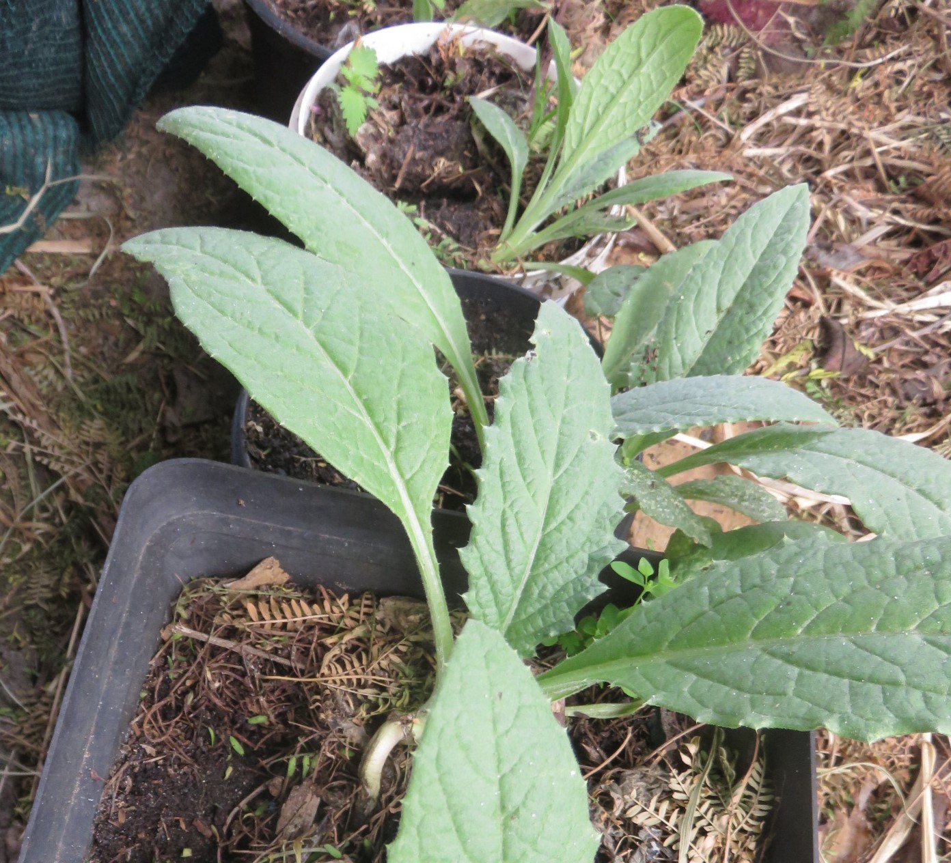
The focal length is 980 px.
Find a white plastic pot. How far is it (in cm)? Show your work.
Location: (469, 36)
Endpoints: (375, 31), (606, 267)
Size in the image = √((606 − 375)² + (267 − 31)²) = 330 px
Actual size ≈ 13.2 cm
Depth = focal length × actual size / size in the image = 980 × 13.2 / 330 = 39.2 cm
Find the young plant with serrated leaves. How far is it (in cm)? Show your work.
Location: (594, 133)
Endpoints: (503, 262), (684, 7)
Size in the image = √((684 − 503)² + (262 − 7)²) = 313 px
Actual size ≈ 11.3 cm
Depth = focal length × actual size / size in the image = 980 × 11.3 / 313 = 35.4 cm
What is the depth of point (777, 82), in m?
0.499
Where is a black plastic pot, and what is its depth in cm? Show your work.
Location: (465, 288)
Endpoints: (231, 433), (528, 291)
Size in the image = √((528 − 231)² + (433 − 291)²) = 329 px
Actual size ≈ 11.5 cm
Depth = focal length × actual size / size in the image = 980 × 11.5 / 329 = 34.3 cm
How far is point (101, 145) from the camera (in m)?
0.441
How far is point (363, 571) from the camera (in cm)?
29.3
